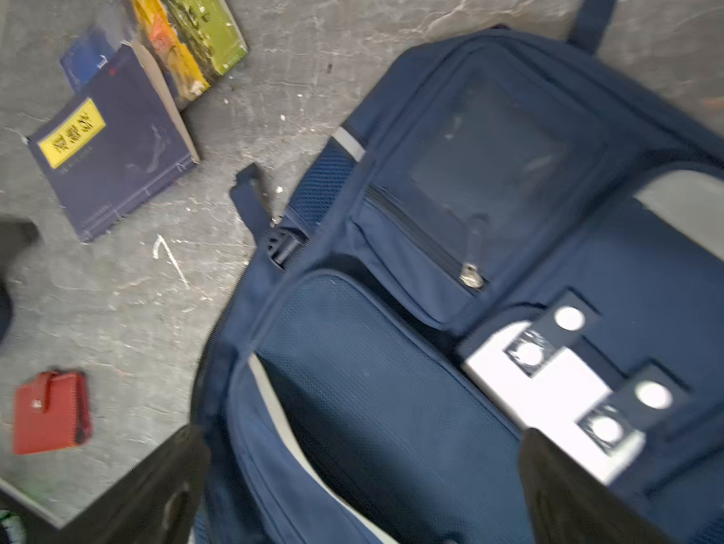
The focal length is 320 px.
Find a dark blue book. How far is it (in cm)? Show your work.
Position in the image: (117, 145)
Edges: (73, 97), (148, 200)
Apparent size = sqrt((148 - 73)^2 + (200 - 97)^2) = 127 px
True size: about 13.8 cm
Distance = focal length * true size / apparent size = 320 * 13.8 / 127 = 34.8 cm
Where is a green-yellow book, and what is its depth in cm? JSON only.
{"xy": [186, 32], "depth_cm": 34.5}
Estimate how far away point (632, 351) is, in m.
0.197
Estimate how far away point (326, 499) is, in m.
0.236
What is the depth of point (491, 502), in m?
0.211
